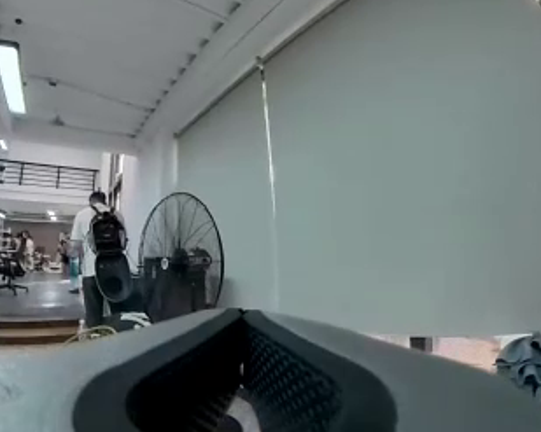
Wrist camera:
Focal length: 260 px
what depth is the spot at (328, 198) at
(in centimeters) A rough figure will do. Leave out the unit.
146
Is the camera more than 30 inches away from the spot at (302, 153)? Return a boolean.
True
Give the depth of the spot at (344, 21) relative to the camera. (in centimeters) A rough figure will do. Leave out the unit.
131
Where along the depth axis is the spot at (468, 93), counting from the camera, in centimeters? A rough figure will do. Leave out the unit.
90
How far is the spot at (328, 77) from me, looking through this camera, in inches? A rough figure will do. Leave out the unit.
56
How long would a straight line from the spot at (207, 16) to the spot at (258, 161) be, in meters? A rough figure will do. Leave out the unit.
1.22
